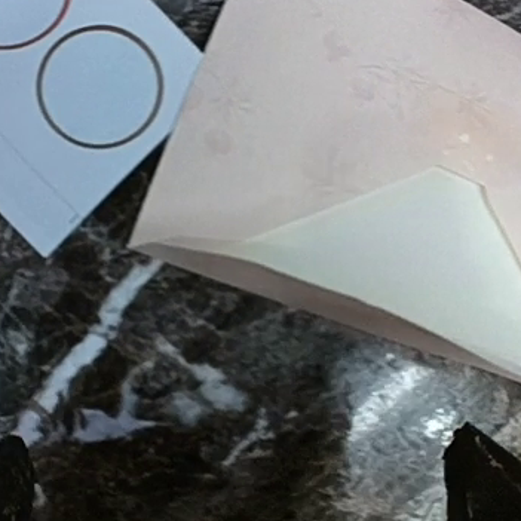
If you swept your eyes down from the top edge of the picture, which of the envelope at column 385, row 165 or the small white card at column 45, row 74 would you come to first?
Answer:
The small white card.
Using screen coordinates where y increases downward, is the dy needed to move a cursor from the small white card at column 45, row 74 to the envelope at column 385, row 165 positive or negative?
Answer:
Positive.
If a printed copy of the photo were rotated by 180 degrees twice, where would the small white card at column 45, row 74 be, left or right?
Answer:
Left.
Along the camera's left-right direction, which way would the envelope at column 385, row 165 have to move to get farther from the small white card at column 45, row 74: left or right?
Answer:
Right.
